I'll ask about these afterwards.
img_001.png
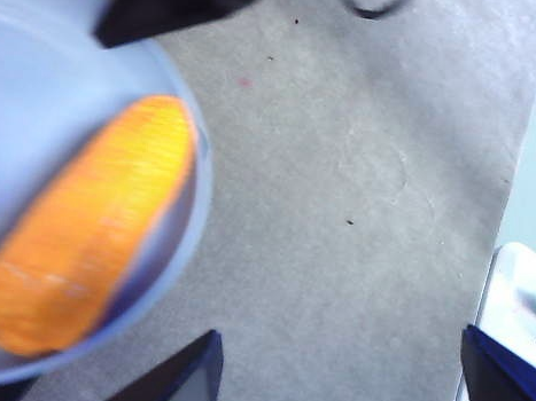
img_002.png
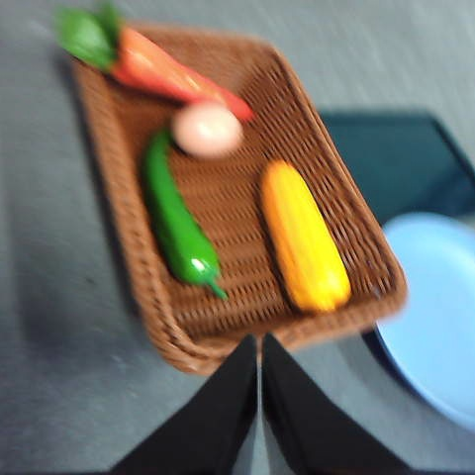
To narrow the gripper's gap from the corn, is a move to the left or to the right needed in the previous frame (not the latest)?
Left.
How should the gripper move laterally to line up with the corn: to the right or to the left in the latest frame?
Right.
